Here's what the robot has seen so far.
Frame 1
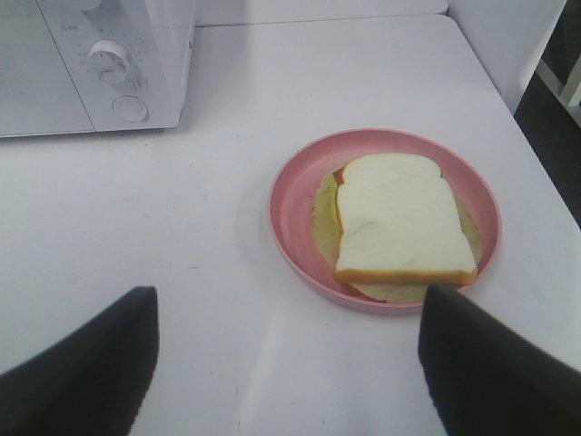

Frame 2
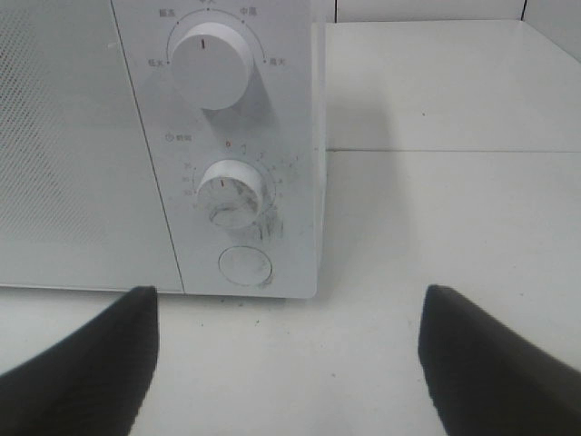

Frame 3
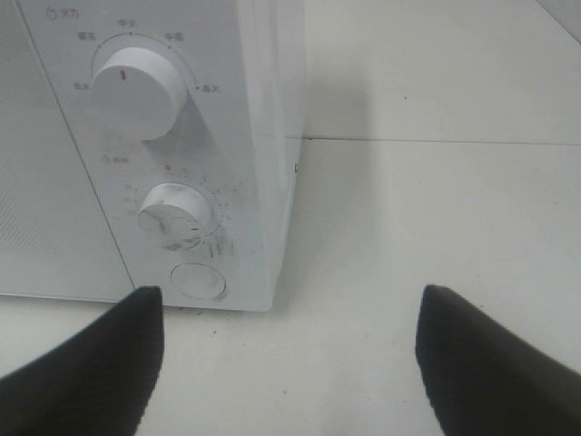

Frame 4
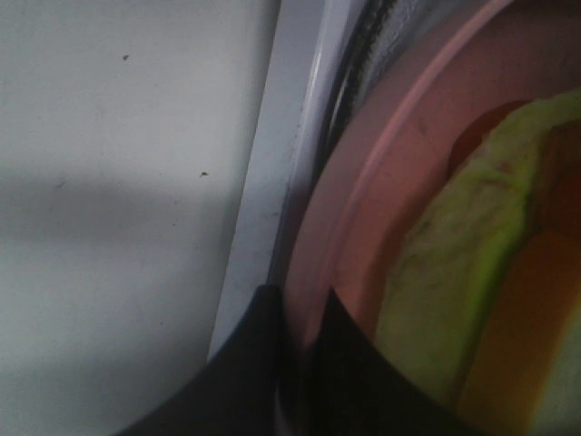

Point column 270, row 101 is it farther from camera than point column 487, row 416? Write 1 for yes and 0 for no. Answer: 1
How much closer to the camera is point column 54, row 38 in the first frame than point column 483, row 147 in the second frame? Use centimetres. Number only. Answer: 9.7
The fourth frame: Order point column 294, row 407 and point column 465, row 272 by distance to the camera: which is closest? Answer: point column 294, row 407
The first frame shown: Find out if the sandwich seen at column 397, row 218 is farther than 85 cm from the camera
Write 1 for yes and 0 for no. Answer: 0
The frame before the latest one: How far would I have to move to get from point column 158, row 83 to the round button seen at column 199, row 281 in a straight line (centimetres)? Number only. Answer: 14.5
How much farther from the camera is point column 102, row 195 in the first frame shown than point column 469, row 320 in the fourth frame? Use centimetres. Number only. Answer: 34.7
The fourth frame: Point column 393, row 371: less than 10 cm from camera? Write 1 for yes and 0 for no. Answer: 1
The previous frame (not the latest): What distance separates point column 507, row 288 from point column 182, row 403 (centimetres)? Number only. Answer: 24.3
